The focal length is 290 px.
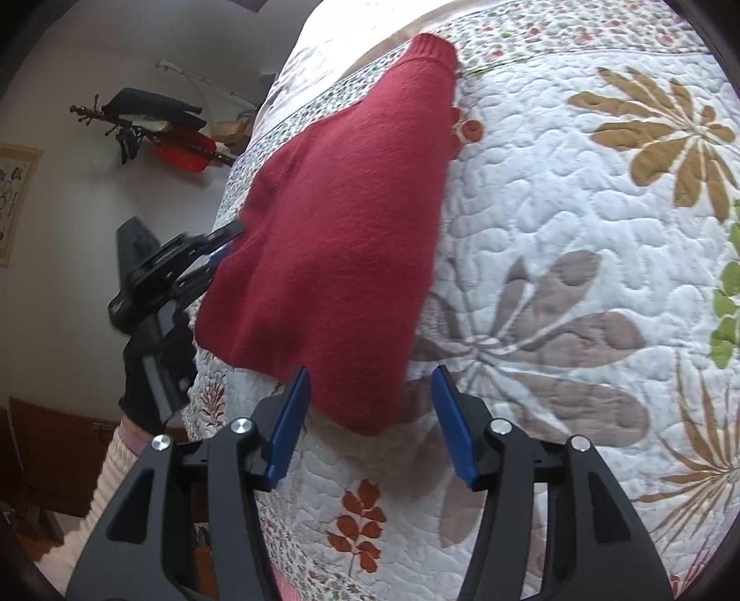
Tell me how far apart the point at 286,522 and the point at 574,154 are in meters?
0.409

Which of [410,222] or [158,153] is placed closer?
[410,222]

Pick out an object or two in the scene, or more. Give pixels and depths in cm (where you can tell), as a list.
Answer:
- coat rack (152,125)
- small red knit sweater (343,222)
- floral quilt (555,222): 12.4 cm

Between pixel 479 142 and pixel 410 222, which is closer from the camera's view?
pixel 410 222

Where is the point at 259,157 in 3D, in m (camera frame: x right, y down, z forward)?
(-0.251, -0.331, 0.549)

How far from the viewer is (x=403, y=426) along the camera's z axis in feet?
0.560

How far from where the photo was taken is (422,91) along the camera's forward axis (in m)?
0.157

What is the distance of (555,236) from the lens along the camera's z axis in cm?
12.4

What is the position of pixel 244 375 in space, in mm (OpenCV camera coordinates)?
(-157, 88, 323)

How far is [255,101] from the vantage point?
1920mm

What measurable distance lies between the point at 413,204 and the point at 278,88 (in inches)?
34.07

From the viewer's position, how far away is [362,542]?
0.556 ft

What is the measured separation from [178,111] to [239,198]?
1.466m

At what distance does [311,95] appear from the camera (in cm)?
48.3

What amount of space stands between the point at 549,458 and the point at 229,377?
38.6 cm

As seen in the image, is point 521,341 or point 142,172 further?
point 142,172

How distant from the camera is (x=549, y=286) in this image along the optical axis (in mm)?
124

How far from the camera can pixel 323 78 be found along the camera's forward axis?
471 mm
